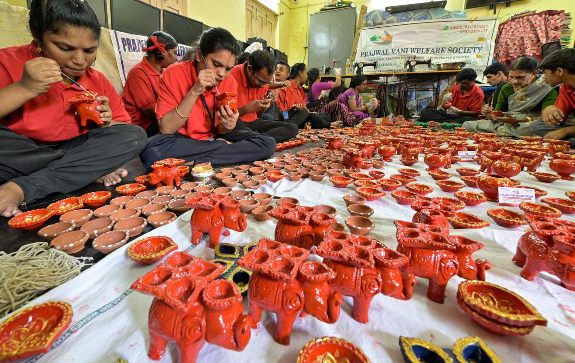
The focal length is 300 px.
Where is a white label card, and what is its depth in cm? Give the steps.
Pixel: (515, 196)
Opposite edges: (499, 197), (534, 195)
Apparent span = √((534 - 499)² + (197 - 195)²) = 35 px
Physical span ≈ 9.1 cm
Distance = focal length × physical span / apparent span = 300 × 9.1 / 35 = 78.0 cm
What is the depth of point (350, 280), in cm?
45.5
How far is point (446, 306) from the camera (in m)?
0.49
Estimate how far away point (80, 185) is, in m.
0.86
